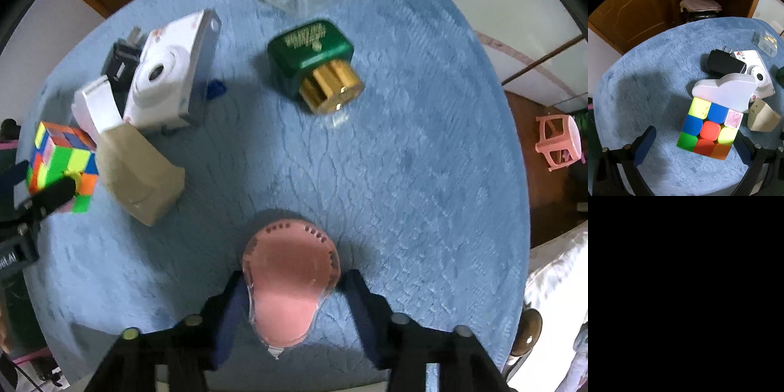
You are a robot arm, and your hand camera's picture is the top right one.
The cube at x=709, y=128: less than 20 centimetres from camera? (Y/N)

Y

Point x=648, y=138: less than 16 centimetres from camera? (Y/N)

Y

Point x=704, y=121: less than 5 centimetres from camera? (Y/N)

N

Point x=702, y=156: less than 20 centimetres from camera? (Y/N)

Y

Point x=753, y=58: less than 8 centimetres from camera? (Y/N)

N

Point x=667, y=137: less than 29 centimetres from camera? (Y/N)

Y

